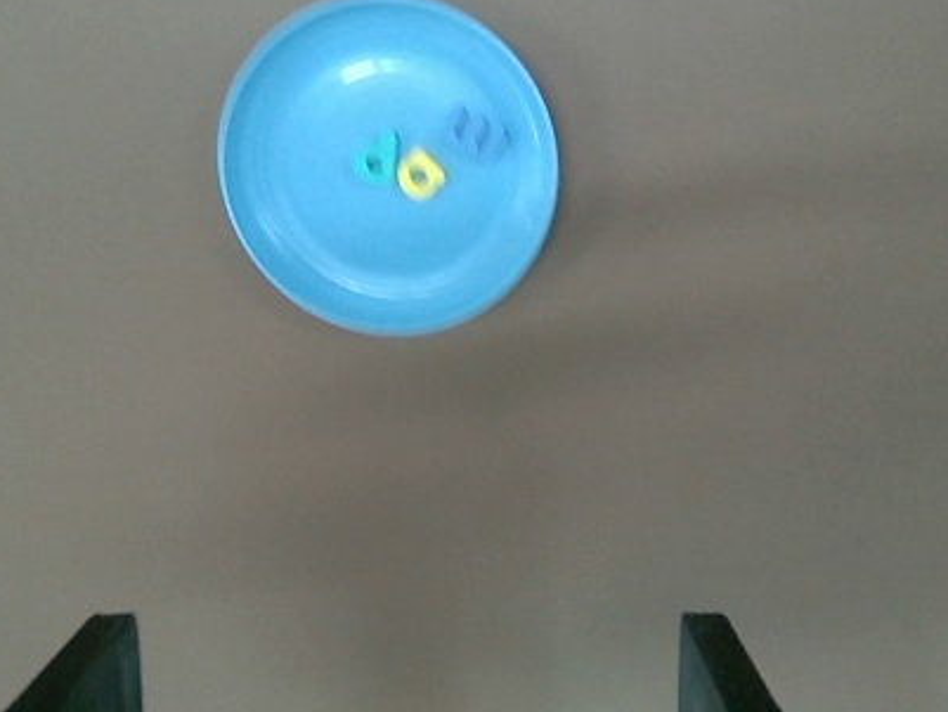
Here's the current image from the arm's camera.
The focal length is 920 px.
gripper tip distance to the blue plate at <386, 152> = 0.408 metres
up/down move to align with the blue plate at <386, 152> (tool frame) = 0.108 metres up
